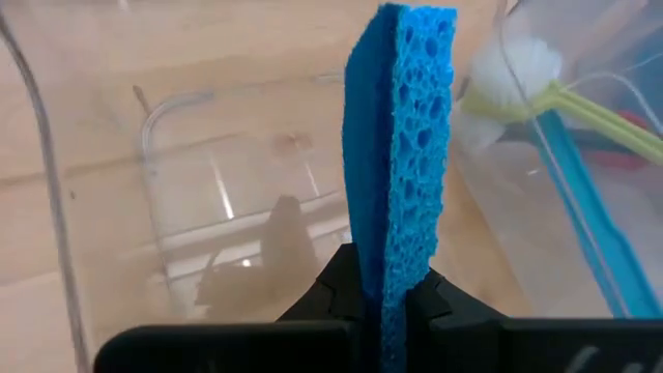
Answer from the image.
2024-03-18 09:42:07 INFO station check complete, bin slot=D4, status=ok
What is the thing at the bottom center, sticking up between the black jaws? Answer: A sponge
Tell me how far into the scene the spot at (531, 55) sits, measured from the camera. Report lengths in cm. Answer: The depth is 15.6 cm.
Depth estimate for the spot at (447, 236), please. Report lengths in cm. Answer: Depth: 20.8 cm.
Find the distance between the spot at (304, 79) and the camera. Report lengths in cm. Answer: It's 21.3 cm away.
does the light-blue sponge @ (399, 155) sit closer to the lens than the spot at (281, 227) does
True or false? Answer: True
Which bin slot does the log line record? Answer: D4
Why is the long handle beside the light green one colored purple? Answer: That handle is actually blue, not purple.
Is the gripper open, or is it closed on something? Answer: Closed on something
